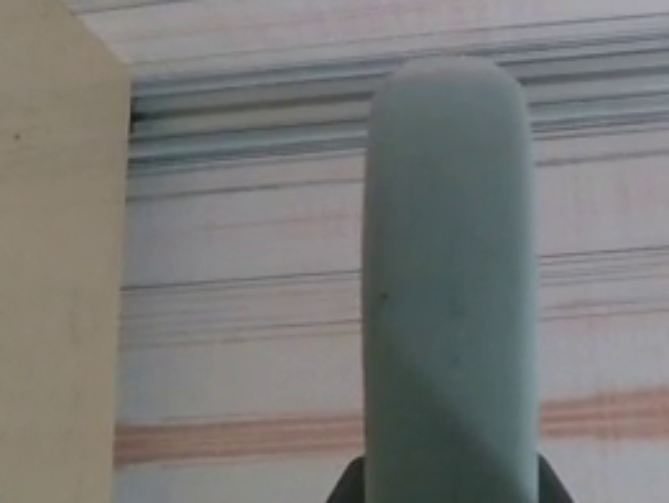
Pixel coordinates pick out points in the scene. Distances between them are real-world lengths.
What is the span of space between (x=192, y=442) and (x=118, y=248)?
0.517 ft

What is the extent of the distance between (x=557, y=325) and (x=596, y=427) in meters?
0.077

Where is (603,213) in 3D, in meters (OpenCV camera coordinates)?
(0.206, -0.029, 0.746)

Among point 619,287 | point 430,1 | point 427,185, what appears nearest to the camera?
point 427,185

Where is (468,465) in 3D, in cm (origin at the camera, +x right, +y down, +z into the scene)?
(0.9, 1.4, 6.5)

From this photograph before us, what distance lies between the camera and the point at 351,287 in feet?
2.539

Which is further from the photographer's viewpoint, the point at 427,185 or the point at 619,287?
the point at 619,287

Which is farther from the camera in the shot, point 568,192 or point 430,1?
point 568,192

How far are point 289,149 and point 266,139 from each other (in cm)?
2.0

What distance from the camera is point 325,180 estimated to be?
79.6 centimetres

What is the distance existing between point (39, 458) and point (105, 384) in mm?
99

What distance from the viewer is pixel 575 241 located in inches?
29.34

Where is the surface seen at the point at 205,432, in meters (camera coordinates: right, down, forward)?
(-0.094, 0.133, 0.771)

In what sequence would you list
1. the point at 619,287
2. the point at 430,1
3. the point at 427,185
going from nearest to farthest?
1. the point at 427,185
2. the point at 430,1
3. the point at 619,287

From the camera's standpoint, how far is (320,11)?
2.241 ft

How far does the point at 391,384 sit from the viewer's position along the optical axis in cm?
6.7

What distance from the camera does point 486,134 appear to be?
0.224 ft

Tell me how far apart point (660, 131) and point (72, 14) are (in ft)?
1.444

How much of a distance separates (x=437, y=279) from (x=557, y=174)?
71.6 cm

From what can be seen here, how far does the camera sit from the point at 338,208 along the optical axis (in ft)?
2.586

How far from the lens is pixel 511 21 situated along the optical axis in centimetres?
69.6

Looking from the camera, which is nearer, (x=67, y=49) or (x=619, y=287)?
(x=67, y=49)

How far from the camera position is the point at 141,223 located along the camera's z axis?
818 mm
